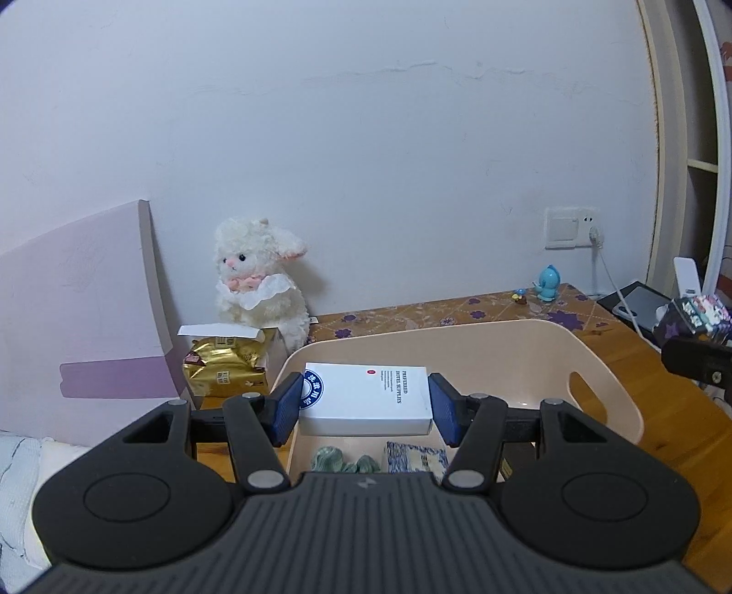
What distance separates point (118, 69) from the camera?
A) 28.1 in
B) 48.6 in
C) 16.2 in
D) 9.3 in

C

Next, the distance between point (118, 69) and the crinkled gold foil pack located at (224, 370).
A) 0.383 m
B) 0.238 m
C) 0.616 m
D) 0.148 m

C

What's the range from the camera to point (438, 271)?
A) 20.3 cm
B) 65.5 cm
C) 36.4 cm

B

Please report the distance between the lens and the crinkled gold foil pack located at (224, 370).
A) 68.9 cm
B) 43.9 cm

B

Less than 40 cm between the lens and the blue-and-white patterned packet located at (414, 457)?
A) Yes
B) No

A

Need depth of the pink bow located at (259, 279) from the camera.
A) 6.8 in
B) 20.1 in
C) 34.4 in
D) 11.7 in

B

